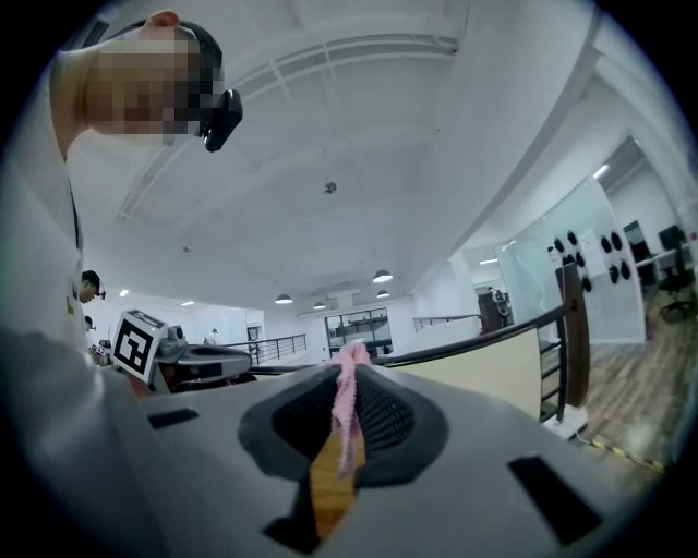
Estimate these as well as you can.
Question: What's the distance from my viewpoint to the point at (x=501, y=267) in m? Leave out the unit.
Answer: 2.98

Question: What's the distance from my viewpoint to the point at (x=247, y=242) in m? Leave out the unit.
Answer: 3.61

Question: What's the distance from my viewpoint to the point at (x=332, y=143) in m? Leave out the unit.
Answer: 1.93

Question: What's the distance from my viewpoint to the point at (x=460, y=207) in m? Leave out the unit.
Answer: 1.95

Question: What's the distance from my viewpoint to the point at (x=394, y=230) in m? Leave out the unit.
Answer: 4.18

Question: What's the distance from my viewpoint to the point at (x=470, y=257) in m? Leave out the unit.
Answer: 3.31

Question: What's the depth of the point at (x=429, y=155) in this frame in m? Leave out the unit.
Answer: 2.20

